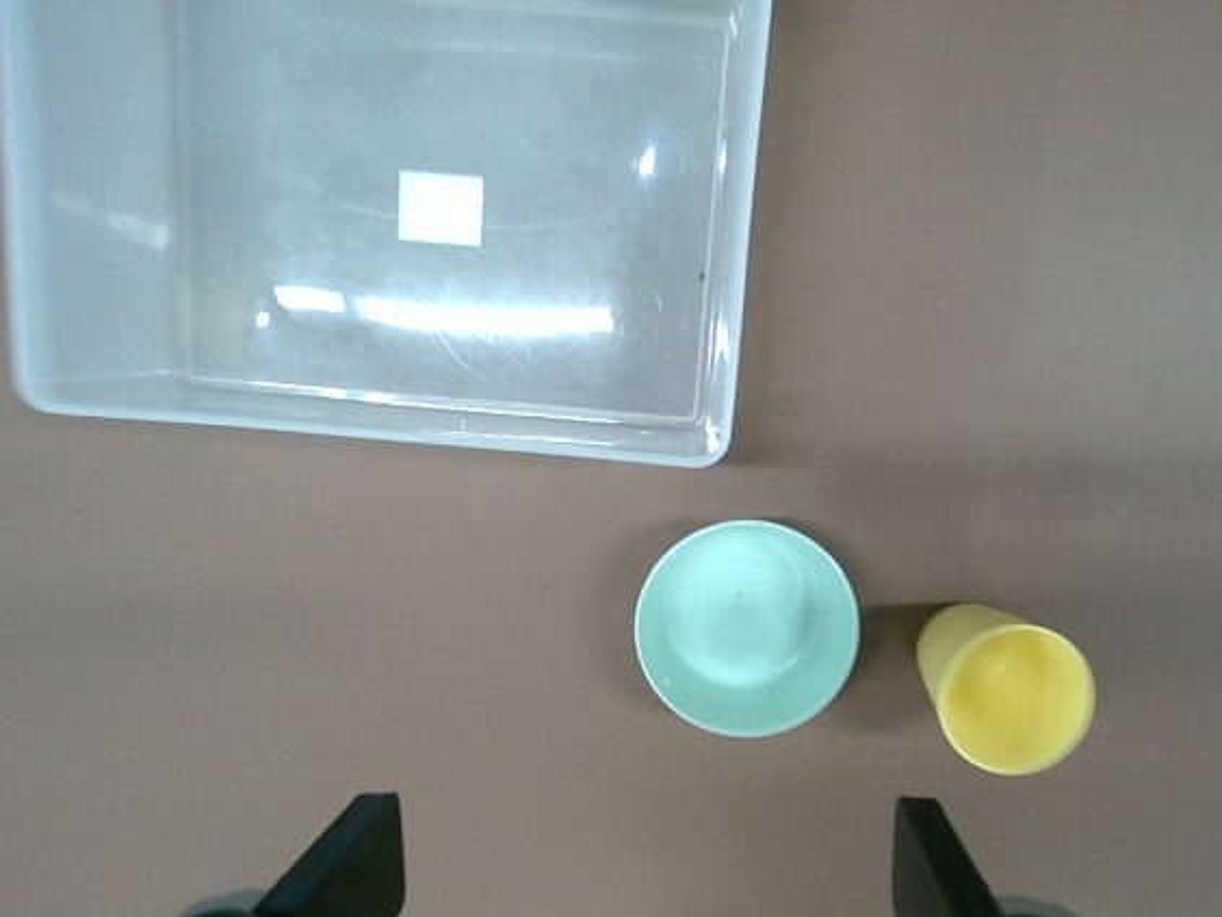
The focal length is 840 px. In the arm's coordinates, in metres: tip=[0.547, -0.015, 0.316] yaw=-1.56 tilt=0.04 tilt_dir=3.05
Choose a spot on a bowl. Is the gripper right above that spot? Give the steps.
Bowl: at (746, 631)
Spot straight below the gripper: (684, 566)
Error right in the image ≈ 0.035 m
Error up in the image ≈ -0.039 m
Image right, in the arm's axes = (cos(yaw), sin(yaw)) = (cos(-1.56), sin(-1.56)) = (0.011, -1.000)
Image up, in the arm's axes = (-sin(yaw), cos(yaw)) = (1.000, 0.011)
Move = error right × image right + error up × image up = 0.035 × (0.011, -1.000) + (-0.039) × (1.000, 0.011) = (-0.039, -0.035) m
New position = tip + move = (0.547, -0.015) + (-0.039, -0.035) = (0.508, -0.050) m
Distance to move = √((-0.039)² + (-0.035)²) = 0.052 m
Lined up (within 0.02 m)? 0.052 ≥ 0.02, so no
